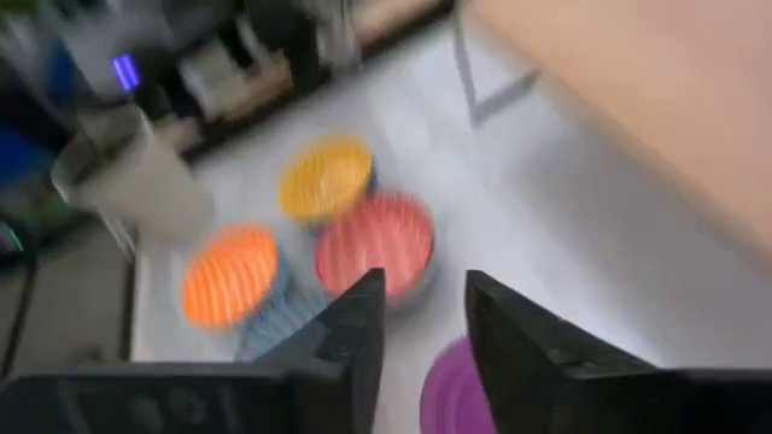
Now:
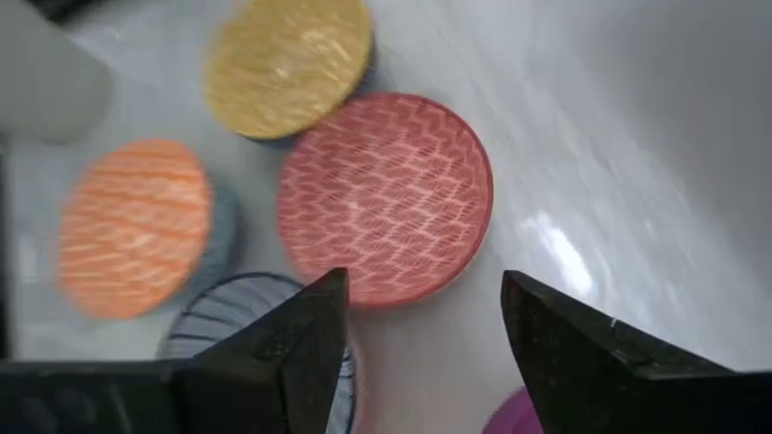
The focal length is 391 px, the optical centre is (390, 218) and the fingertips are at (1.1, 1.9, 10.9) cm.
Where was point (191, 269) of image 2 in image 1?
[262, 297]
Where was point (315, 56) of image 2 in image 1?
[340, 179]
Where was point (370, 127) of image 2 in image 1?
[373, 217]
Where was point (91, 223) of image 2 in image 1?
[204, 275]
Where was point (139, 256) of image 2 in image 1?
[231, 292]
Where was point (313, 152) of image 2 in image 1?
[339, 231]
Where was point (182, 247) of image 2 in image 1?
[258, 286]
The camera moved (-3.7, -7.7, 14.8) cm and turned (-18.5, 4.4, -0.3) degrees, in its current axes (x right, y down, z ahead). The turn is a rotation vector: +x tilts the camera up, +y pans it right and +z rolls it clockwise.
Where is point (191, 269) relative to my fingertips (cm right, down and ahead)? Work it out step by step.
In image 1: (262, 297)
Lens distortion: small
Corrected for the turn = (262, 297) rotated by (18.5, -4.4, 0.3) degrees = (229, 169)
Shift in y = 169 - 269 = -100 px
Pixels from centre = 169 - 218 = -49 px
Depth = (focal length * move down - pixels from centre * move ahead) / shift = (391 * (-7.7) - (-49) * 14.8) / (-100) = (-3010.7 - (-725.2)) / (-100) = -2285.5 / (-100) = 22.9 cm
Right of the camera = (x - centre x) * depth / focal length = (191 - 390) * 22.9 / 391 = -11.7 cm
Down from the camera = (y - centre y) * depth / focal length = (269 - 218) * 22.9 / 391 = 3.0 cm
From the fingertips = (right, down, depth) - fingertips = (-11.7, 3.0, 22.9) - (1.1, 1.9, 10.9) = (-12.8, 1.1, 12.0) cm
If I closed now, would that point be between the fingertips? no
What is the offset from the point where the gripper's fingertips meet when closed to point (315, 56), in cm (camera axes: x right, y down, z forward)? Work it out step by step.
In image 1: (340, 179)
Lens distortion: small, but there's too little parallax to triangulate reliably
Depth by eye: about 26.8 cm
Right of the camera = (x - centre x) * depth / focal length = (315 - 390) * 26.8 / 391 = -5.1 cm
Down from the camera = (y - centre y) * depth / focal length = (56 - 218) * 26.8 / 391 = -11.1 cm
From the fingertips = (right, down, depth) - fingertips = (-5.1, -11.1, 26.8) - (1.1, 1.9, 10.9) = (-6.2, -13.0, 15.9) cm
If I closed now, would that point be between the fingertips? no
